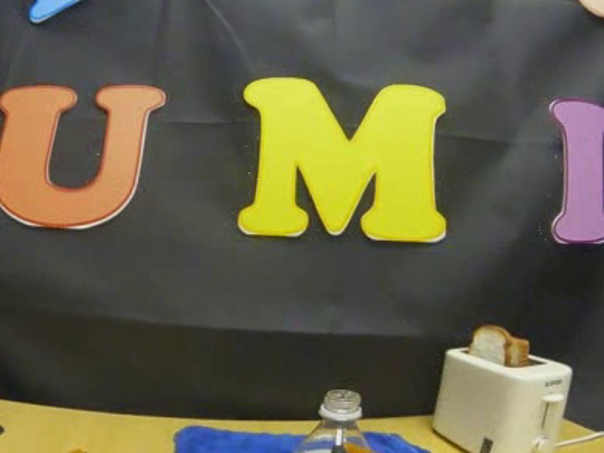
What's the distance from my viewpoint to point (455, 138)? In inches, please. 31.0 in
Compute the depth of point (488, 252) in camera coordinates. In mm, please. 772 mm
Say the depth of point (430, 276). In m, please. 0.753 m
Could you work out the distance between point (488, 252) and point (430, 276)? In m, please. 0.115 m
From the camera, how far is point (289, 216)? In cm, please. 73.0 cm
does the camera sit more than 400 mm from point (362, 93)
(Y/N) Y
